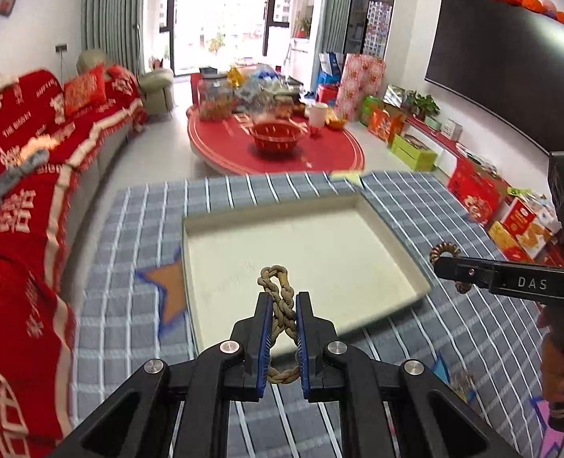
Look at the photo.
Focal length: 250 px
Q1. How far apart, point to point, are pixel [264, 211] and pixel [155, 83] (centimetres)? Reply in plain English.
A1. The 3D distance between pixel [264, 211] and pixel [155, 83] comes to 222.6 cm.

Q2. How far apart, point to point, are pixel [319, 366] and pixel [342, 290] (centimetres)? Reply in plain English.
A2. The 3D distance between pixel [319, 366] and pixel [342, 290] comes to 24.1 cm.

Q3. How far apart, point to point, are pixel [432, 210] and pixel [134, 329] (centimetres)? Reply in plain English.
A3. The 3D distance between pixel [432, 210] and pixel [134, 329] comes to 56.1 cm.

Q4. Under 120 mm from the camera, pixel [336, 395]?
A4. yes

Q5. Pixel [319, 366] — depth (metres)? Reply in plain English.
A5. The distance from the camera to pixel [319, 366] is 0.070 m.

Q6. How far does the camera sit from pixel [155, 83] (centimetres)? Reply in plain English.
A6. The distance between the lens and pixel [155, 83] is 176.4 cm.

